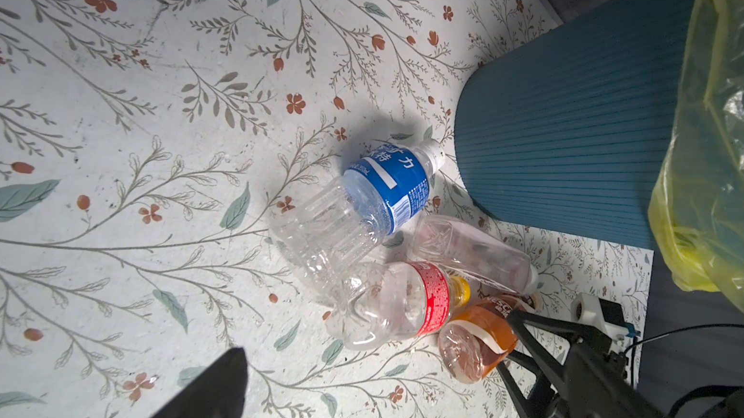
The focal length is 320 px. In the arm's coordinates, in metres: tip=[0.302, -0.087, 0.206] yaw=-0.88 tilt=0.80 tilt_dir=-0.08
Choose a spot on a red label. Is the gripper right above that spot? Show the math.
Red label: pixel (431, 275)
Where the gripper would land: (255, 268)
Gap right in the picture ≈ 0.138 m
Gap up in the picture ≈ -0.014 m
Picture right, in the arm's axes = (cos(yaw), sin(yaw)) = (cos(-0.88), sin(-0.88)) = (0.637, -0.771)
Picture up, in the arm's axes = (-sin(yaw), cos(yaw)) = (0.771, 0.637)
Move = gap right × picture right + gap up × picture up = 0.138 × (0.637, -0.771) + (-0.014) × (0.771, 0.637) = (0.077, -0.115) m
Target = tip + move = (0.302, -0.087) + (0.077, -0.115) = (0.379, -0.202) m
Length of the move = √(0.077² + (-0.115)²) = 0.138 m
Lined up (within 0.02 m)? 0.138 ≥ 0.02, so no
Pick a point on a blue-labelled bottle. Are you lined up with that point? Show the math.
Blue-labelled bottle: pixel (368, 184)
Where the gripper would land: (255, 268)
Gap right in the picture ≈ 0.067 m
Gap up in the picture ≈ 0.060 m
Picture right, in the arm's axes = (cos(yaw), sin(yaw)) = (cos(-0.88), sin(-0.88)) = (0.637, -0.771)
Picture up, in the arm's axes = (-sin(yaw), cos(yaw)) = (0.771, 0.637)
Move = gap right × picture right + gap up × picture up = 0.067 × (0.637, -0.771) + 0.060 × (0.771, 0.637) = (0.089, -0.013) m
Target = tip + move = (0.302, -0.087) + (0.089, -0.013) = (0.391, -0.100) m
Length of the move = √(0.089² + (-0.013)²) = 0.090 m
Lined up (within 0.02 m)? 0.090 ≥ 0.02, so no
